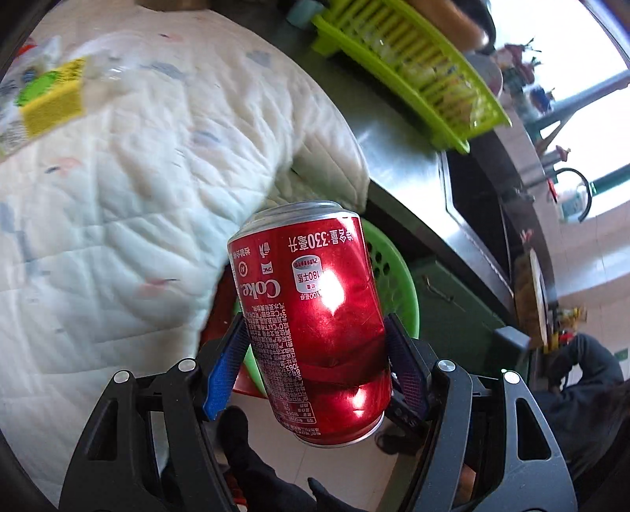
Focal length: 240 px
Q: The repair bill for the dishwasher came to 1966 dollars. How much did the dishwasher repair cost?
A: The dishwasher repair cost 1966 dollars.
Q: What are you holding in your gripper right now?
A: A red Coke can
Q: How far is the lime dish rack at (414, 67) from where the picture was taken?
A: 29.8 centimeters
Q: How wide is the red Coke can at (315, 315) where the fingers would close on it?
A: 5.7 centimeters
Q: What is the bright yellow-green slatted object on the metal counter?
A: It is a plastic dish rack.
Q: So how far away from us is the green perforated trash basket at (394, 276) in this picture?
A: 37.1 centimeters
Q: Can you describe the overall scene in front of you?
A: I'm looking down in what appears to be a kitchen, with a metal counter and sink on the right and a white quilted cloth spread on the left. A red can is between my gripper's fingers, and a green perforated basket sits behind it. A person in dark clothing is partly visible near the edge of the view.
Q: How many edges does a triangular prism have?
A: Nine edges
